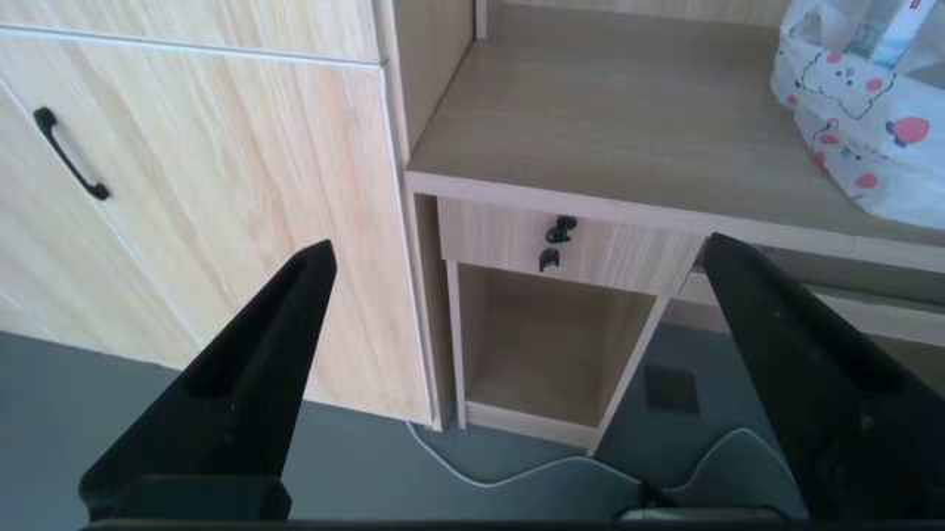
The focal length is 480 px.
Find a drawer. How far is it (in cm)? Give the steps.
Position in the image: (625, 257)
Edge pixels: (440, 230), (692, 266)
Span in pixels = √((692 − 440)² + (266 − 230)²) = 255 px
Physical span ≈ 29.2 cm
Depth = focal length × physical span / span in pixels = 480 × 29.2 / 255 = 55.0 cm
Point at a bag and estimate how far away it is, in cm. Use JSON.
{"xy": [867, 108], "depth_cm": 44.7}
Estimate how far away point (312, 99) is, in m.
0.47
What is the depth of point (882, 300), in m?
0.53
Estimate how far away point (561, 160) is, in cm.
52.2
